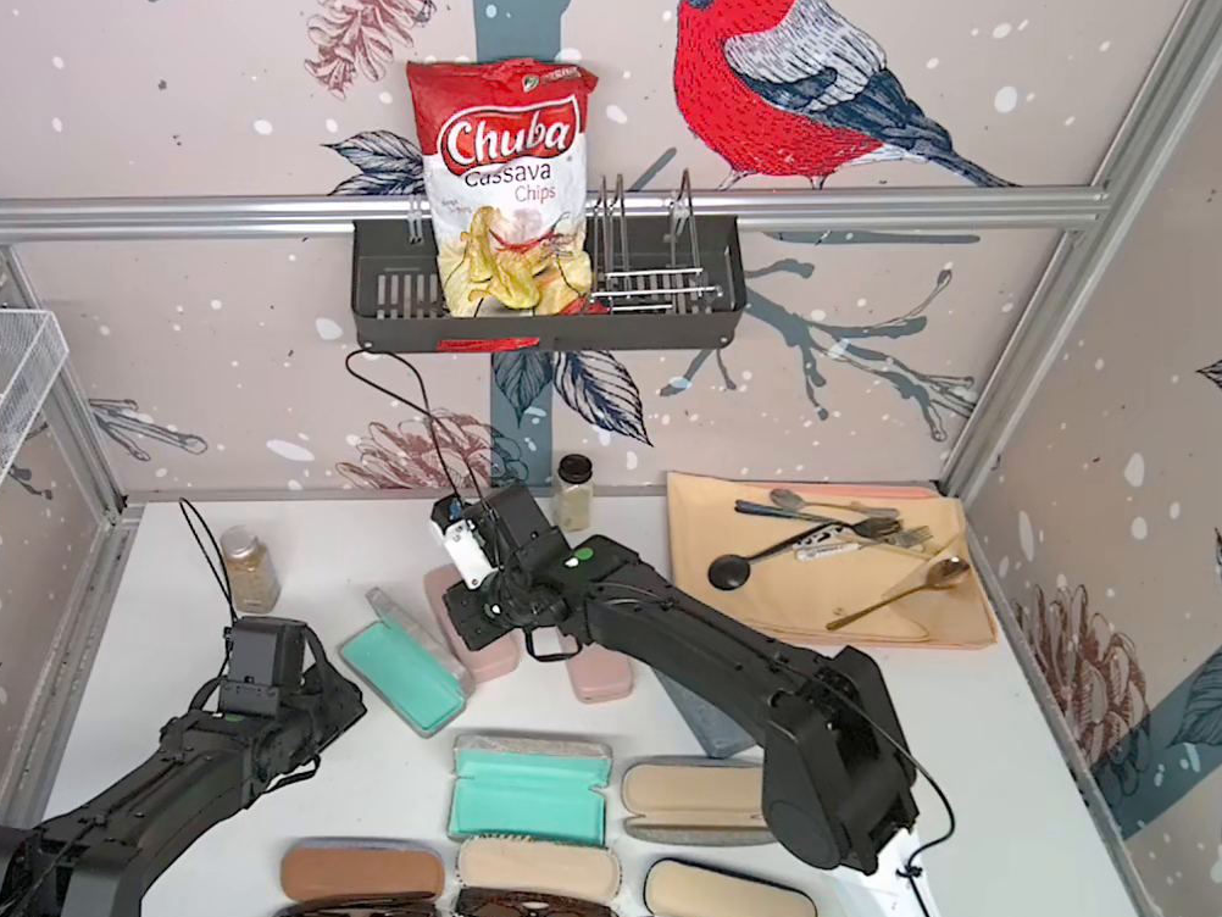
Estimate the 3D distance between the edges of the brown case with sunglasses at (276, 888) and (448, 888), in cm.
16.9
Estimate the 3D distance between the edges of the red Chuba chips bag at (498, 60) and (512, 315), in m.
0.23
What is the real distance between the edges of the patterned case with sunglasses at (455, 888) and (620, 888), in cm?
16.2
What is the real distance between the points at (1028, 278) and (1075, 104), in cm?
21.1
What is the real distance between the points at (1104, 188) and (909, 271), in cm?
19.7
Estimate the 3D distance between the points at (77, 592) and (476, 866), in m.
0.68
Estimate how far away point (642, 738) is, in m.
0.98
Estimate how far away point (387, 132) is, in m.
0.92
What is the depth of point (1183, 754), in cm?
88.0
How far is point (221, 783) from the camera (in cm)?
61.9
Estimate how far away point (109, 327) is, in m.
1.09
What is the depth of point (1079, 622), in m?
1.02
